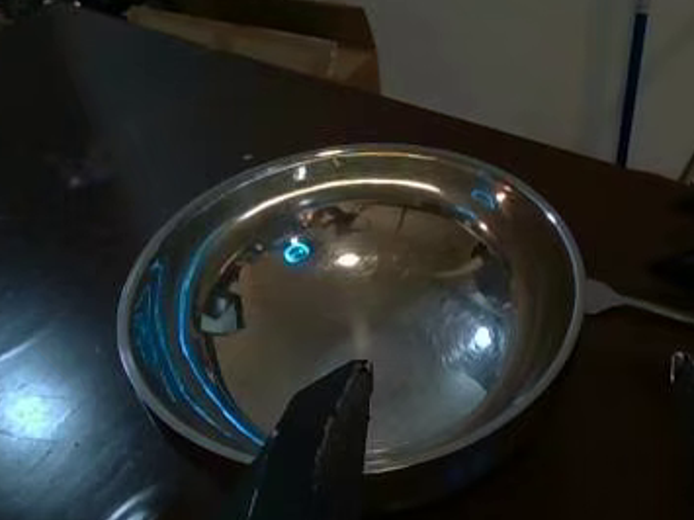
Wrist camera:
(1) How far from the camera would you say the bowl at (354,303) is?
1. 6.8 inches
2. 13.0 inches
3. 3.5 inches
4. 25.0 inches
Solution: 2
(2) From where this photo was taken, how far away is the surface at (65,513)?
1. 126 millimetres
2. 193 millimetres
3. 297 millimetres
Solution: 3
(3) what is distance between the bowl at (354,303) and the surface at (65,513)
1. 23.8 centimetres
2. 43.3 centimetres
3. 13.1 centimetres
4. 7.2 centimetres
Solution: 3
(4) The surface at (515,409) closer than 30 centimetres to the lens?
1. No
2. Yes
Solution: 2
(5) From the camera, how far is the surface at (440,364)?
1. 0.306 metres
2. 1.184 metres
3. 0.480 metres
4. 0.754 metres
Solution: 1
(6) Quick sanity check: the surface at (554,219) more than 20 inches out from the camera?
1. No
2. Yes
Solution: 1
